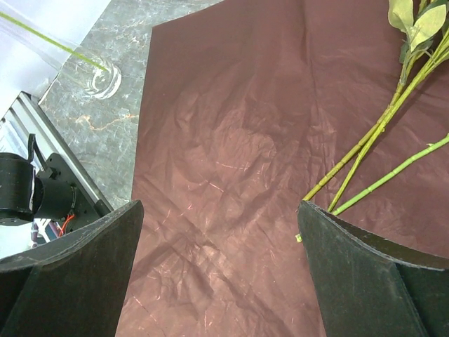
In OpenGL-style texture coordinates with v = 0 at the bottom of the image, which has the greater v, the wrapping seen at (264, 89) or the stem seen at (445, 140)?
The wrapping.
In this frame rotated by 180 degrees, is the wrapping seen at (264, 89) to the right or left of the stem seen at (445, 140)?
Right.
Pulling the stem seen at (445, 140) to centre it in the picture: is the leading edge its right or left side?
Left.
